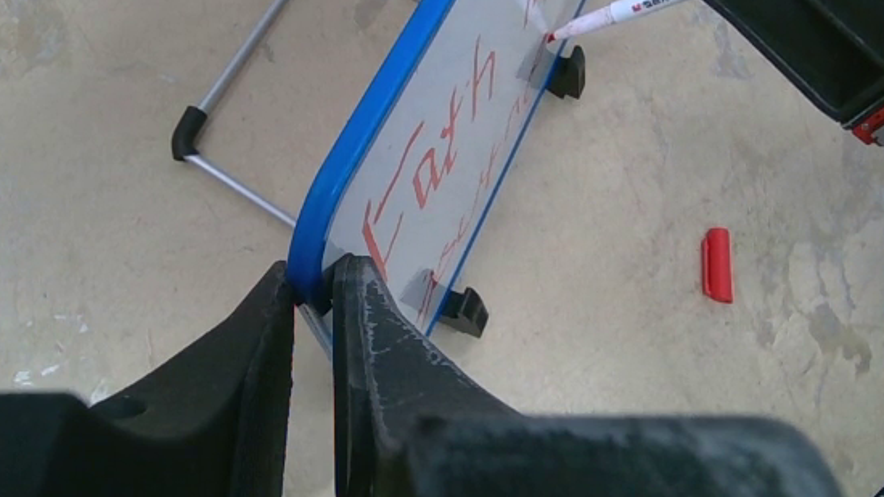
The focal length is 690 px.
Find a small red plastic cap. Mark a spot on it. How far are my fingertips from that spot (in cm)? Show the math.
Where the fingertips would meet: at (325, 269), depth ~ 14.8 cm
Small red plastic cap: at (719, 287), depth ~ 38.2 cm
Forward = object depth - fingertip depth = 38.2 - 14.8 = 23.4 cm
Right of the fingertips ~ 20.6 cm
Down from the fingertips ~ 4.9 cm
Total distance = sqrt(forward**2 + right**2 + down**2) = sqrt(23.4**2 + 20.6**2 + 4.9**2) = 31.6 cm
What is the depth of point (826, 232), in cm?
42.5
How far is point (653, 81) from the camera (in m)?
0.422
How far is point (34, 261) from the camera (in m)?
0.297
